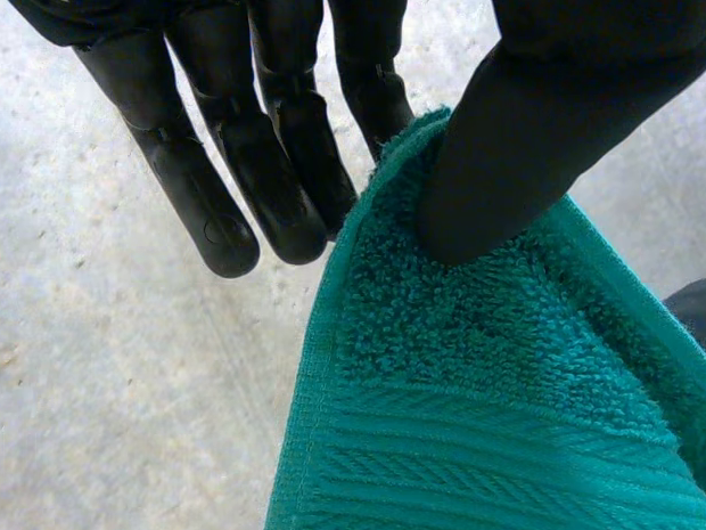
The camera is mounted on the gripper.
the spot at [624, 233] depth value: 105.5 cm
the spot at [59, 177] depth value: 60.6 cm
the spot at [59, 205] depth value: 59.9 cm
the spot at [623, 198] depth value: 107.9 cm
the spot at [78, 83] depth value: 64.0 cm
